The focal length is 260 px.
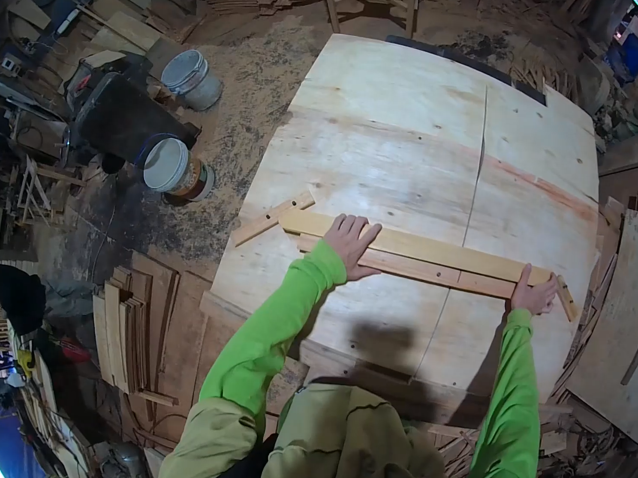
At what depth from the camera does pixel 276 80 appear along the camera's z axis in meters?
1.543

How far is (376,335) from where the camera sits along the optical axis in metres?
0.527

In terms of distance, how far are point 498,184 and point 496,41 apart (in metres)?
1.974

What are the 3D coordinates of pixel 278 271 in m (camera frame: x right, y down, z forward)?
(-0.090, 0.070, 0.573)

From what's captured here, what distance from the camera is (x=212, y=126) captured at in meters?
1.561

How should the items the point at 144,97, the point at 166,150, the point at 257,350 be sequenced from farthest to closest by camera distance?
the point at 166,150 > the point at 144,97 > the point at 257,350

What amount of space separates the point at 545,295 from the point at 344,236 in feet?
1.637

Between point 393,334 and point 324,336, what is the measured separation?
0.150 metres

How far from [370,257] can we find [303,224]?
156mm

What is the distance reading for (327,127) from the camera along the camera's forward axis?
1.971 feet

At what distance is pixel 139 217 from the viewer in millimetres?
1571

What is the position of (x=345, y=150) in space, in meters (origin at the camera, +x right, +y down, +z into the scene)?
(0.061, -0.204, 0.585)

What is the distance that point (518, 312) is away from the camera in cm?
43.1

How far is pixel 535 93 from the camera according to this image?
1.781 ft

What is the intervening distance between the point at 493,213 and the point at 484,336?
289 mm

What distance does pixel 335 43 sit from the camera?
0.646 m

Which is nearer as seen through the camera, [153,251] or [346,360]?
[346,360]

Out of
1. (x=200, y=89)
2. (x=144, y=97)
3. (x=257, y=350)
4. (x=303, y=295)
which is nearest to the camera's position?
(x=257, y=350)

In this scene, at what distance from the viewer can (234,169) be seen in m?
1.496

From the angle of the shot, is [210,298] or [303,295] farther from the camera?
[210,298]

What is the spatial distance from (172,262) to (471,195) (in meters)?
1.616

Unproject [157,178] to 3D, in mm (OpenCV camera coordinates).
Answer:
(-842, -312, 1159)

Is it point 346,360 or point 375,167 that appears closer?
point 346,360
